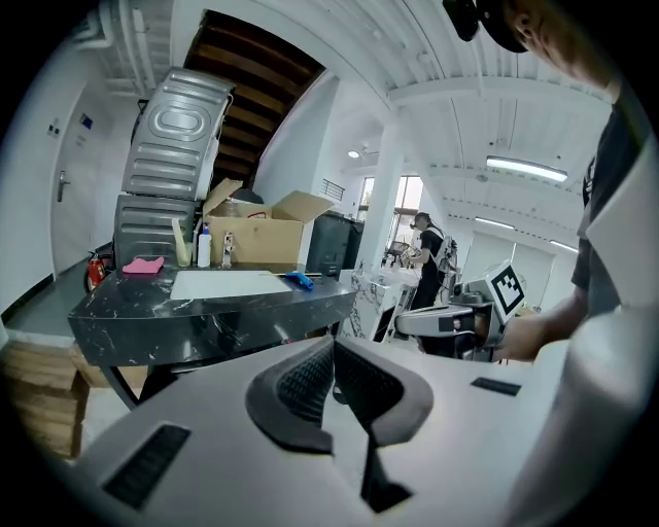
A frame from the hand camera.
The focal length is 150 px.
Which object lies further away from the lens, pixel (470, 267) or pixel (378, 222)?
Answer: pixel (470, 267)
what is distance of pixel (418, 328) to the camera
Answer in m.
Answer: about 0.18 m
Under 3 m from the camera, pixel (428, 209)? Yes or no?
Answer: no
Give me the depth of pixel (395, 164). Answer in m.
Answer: about 1.53 m
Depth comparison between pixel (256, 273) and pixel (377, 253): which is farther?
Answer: pixel (377, 253)
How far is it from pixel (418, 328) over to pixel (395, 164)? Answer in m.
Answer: about 1.93 m
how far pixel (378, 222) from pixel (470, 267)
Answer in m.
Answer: about 5.38 m
